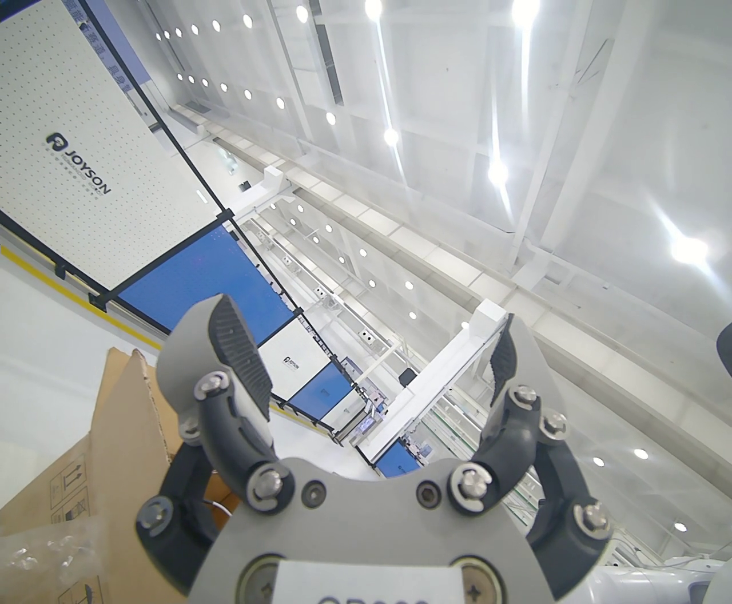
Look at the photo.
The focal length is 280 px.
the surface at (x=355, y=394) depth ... 5.9 meters.
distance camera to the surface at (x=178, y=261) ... 2.1 meters.
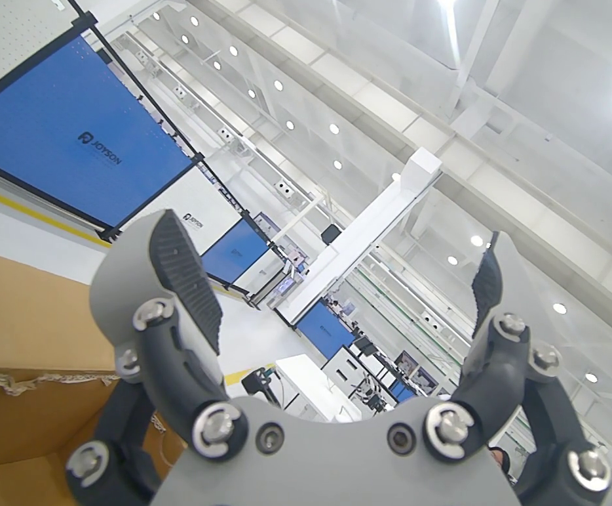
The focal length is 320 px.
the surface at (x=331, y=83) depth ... 8.6 meters.
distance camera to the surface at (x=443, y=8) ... 6.4 meters.
